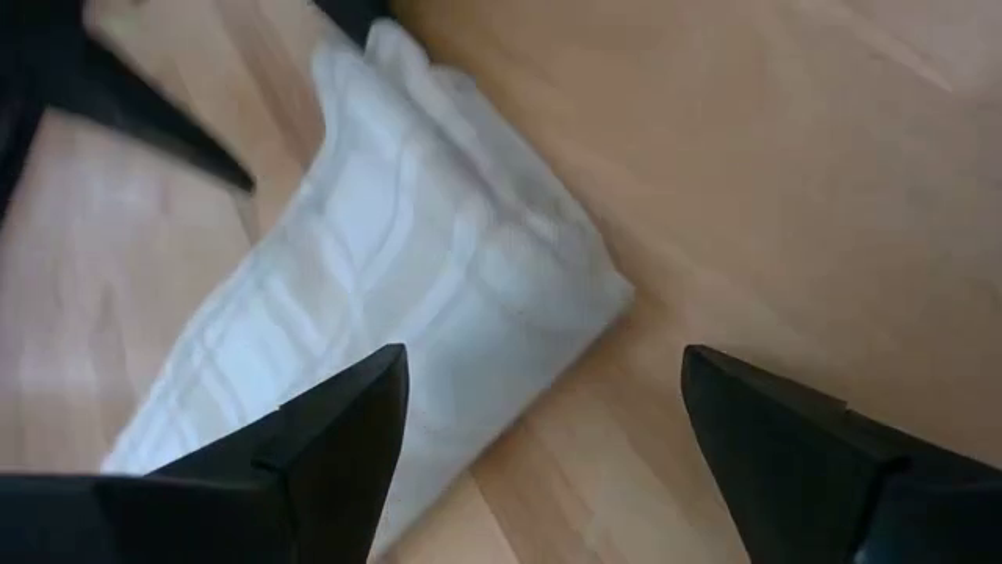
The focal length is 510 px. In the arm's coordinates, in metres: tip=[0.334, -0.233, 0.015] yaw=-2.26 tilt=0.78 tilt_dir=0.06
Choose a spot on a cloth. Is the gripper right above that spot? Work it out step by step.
Cloth: at (429, 251)
Where the gripper would land: (599, 378)
Error right in the image ≈ -0.046 m
Error up in the image ≈ 0.037 m
Image right, in the arm's axes = (cos(yaw), sin(yaw)) = (cos(-2.26), sin(-2.26)) = (-0.636, -0.772)
Image up, in the arm's axes = (-sin(yaw), cos(yaw)) = (0.772, -0.636)
Move = error right · image right + error up · image up = -0.046 · (-0.636, -0.772) + 0.037 · (0.772, -0.636) = (0.058, 0.012) m
New position = tip + move = (0.334, -0.233) + (0.058, 0.012) = (0.392, -0.221) m
Length of the move = √(0.058² + 0.012²) = 0.059 m
Lined up (within 0.02 m)? 0.059 ≥ 0.02, so no
